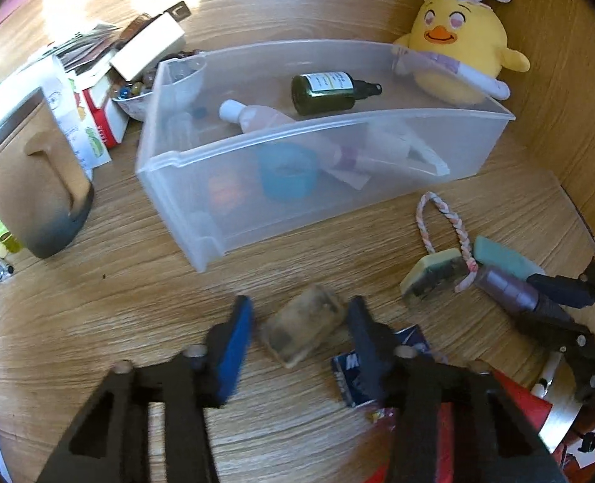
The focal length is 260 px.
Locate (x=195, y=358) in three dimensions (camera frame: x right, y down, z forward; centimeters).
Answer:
(-3.3, 3.7, 7.1)

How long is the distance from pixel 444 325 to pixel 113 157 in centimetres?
31.2

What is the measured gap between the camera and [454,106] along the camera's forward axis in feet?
0.624

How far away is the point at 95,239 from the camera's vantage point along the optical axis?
14.8cm

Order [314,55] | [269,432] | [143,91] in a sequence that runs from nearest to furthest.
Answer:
[269,432] → [143,91] → [314,55]

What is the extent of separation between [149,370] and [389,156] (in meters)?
0.147

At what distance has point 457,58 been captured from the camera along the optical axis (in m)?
0.200

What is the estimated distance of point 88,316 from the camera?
0.381 feet

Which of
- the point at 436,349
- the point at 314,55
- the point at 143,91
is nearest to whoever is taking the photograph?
the point at 436,349

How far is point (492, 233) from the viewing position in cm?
15.8

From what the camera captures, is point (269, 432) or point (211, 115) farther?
point (211, 115)

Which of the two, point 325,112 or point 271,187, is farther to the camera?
point 325,112

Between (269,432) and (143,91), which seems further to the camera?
(143,91)

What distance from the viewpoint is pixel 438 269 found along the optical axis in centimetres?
10.7

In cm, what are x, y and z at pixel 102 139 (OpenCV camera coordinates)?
(-18.9, -9.8, 17.9)

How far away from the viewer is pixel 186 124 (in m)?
0.196

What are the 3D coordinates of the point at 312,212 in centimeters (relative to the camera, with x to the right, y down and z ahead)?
(0.9, -1.7, 14.7)

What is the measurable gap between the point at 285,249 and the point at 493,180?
21.6cm

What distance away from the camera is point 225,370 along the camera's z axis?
0.234 feet

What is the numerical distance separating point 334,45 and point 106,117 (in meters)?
0.229

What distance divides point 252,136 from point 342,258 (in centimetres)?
8.7

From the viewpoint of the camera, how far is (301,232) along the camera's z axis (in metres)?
0.154

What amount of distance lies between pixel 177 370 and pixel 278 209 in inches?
3.52
